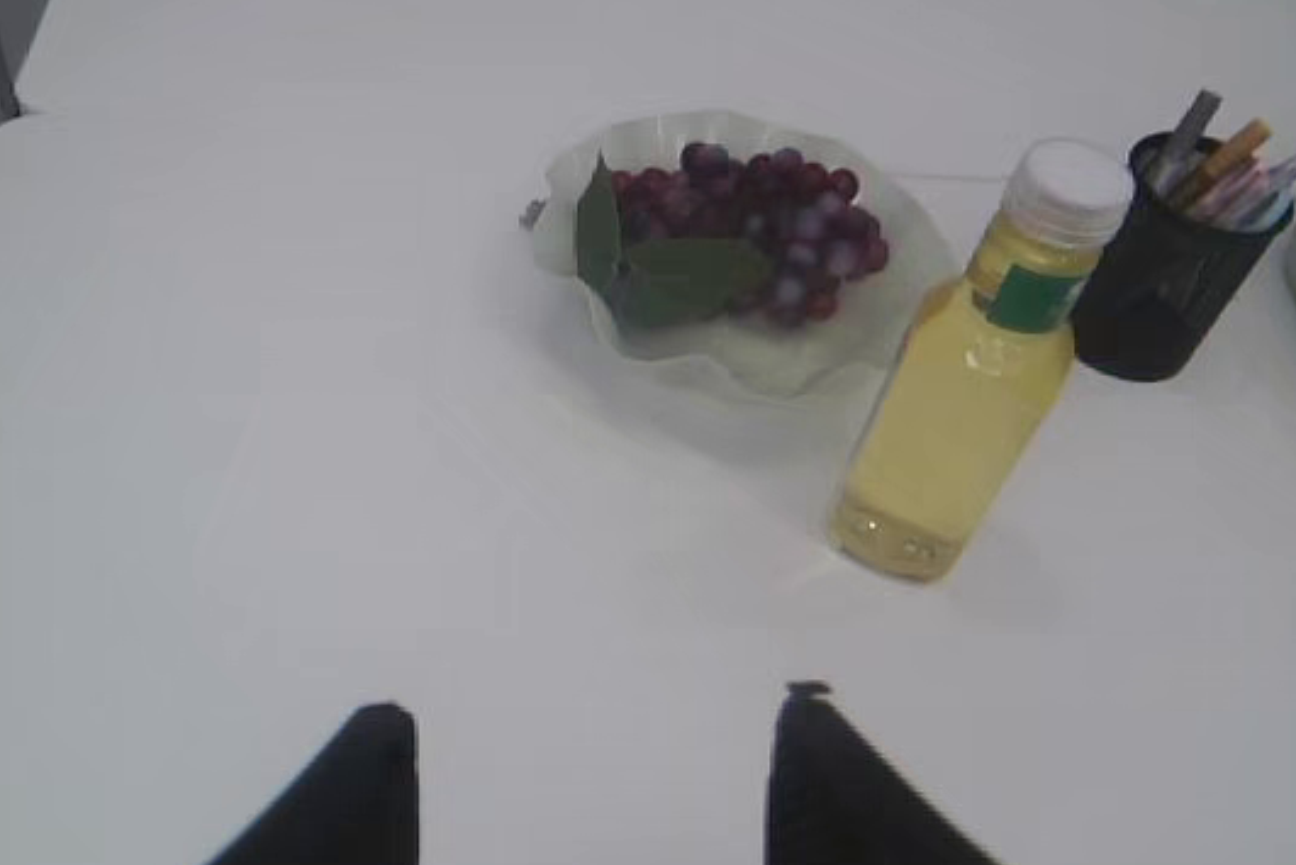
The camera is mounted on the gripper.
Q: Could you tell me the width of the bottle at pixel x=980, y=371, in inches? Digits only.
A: 2.3
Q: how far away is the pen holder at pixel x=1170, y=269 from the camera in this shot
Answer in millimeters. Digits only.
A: 587
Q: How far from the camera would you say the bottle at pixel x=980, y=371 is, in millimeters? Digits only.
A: 452
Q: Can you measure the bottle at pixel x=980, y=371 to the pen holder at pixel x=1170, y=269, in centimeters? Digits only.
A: 20.2
